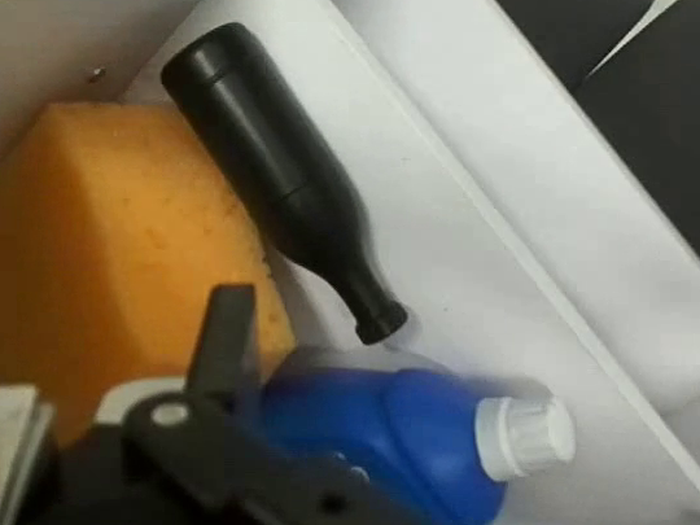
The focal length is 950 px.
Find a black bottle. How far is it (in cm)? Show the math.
Position in the image: (224, 84)
Endpoints: (195, 40), (392, 334)
Span in pixels = √((392 − 195)² + (334 − 40)²) = 354 px
Physical span ≈ 11.1 cm
Distance = focal length × physical span / span in pixels = 950 × 11.1 / 354 = 29.8 cm
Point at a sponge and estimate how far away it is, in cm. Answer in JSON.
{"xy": [109, 230], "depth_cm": 27.3}
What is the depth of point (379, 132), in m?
0.306
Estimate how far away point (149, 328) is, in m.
0.266
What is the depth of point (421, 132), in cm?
30.3
